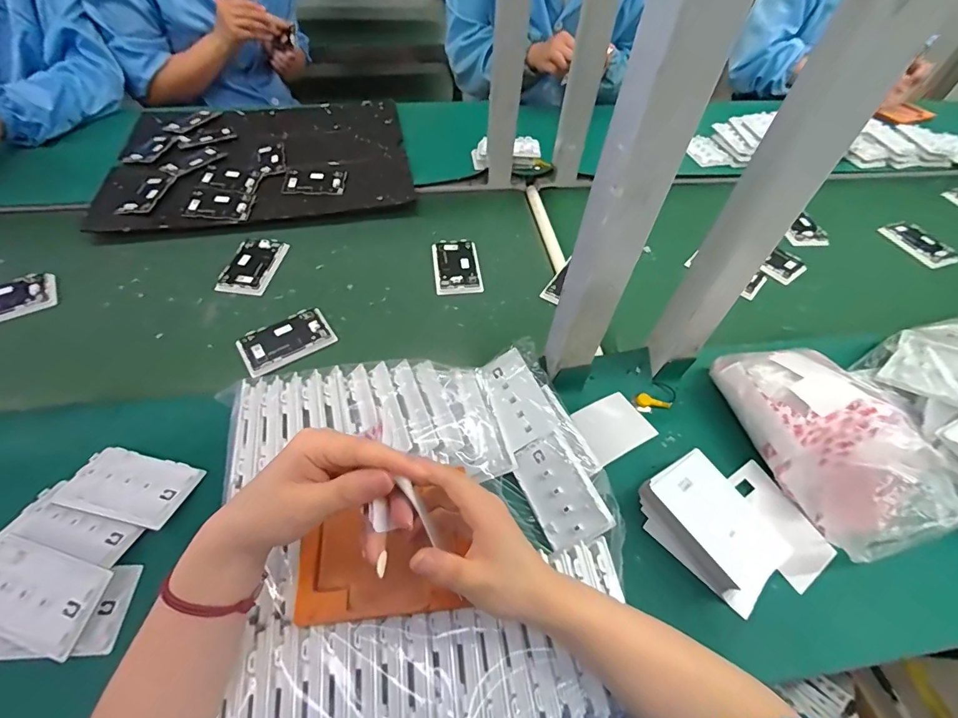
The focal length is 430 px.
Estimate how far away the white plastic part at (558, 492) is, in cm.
43.0
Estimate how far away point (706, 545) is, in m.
0.39
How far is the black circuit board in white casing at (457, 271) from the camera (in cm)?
64.8
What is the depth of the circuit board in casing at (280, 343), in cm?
54.8
